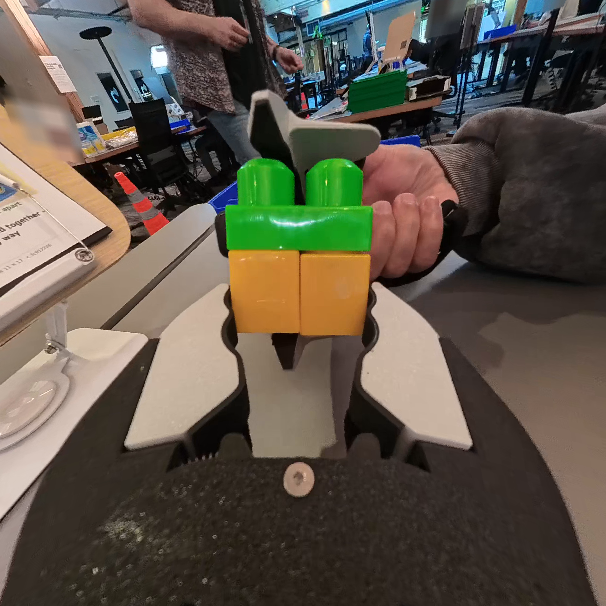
> What's the depth of the person seen at (213, 65) in this frame?
109.9 centimetres
> What is the direct line distance between point (219, 52) and the grey table seen at (524, 377)?
152.4 centimetres
> what is distance of the orange cone seen at (141, 203) to the camera
158.4 centimetres
> What's the length of the vector from the orange cone seen at (141, 203) to the person seen at (213, 65)?
88.5 centimetres
> Estimate how far from the lens the stand seen at (57, 325) is.
28.0 centimetres
> Which one is more distant from the lens: point (194, 399) or the green two-stud block seen at (298, 229)?
the green two-stud block seen at (298, 229)
